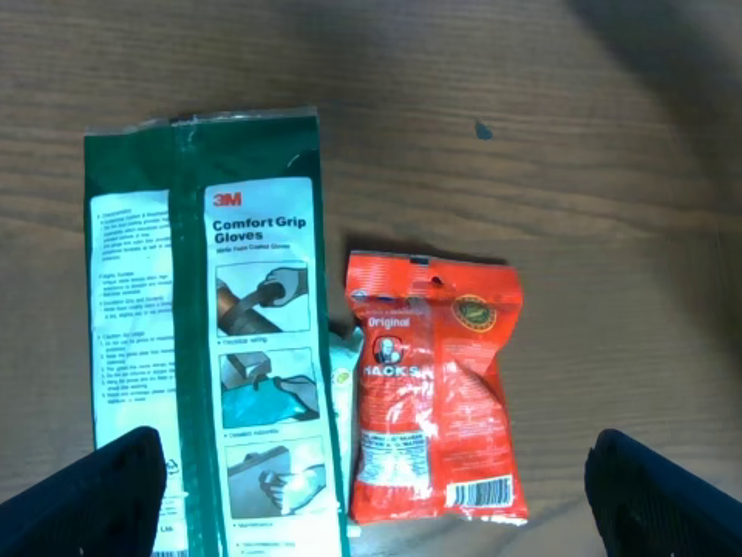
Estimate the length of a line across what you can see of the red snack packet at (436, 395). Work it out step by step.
Real span ≈ 15.3 cm
Opposite edges: (434, 259), (439, 514)
Apparent span = √((439 - 434)² + (514 - 259)²) = 255 px
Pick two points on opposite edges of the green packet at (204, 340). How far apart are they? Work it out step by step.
Real span ≈ 13.1 cm
Opposite edges: (92, 351), (326, 330)
Apparent span = √((326 - 92)² + (351 - 330)²) = 235 px
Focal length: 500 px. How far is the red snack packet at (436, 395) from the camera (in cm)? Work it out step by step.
Depth = focal length · real span / apparent span = 500 · 15.3 / 255 = 30.0 cm
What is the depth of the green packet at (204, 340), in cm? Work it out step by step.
Depth = focal length · real span / apparent span = 500 · 13.1 / 235 = 27.9 cm
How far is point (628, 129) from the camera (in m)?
0.376
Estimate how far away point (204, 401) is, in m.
0.265
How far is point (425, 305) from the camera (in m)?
0.301
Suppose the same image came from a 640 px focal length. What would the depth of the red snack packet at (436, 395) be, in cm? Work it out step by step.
Depth = focal length · real span / apparent span = 640 · 15.3 / 255 = 38.4 cm
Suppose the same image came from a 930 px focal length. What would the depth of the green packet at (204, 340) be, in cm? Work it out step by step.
Depth = focal length · real span / apparent span = 930 · 13.1 / 235 = 51.8 cm
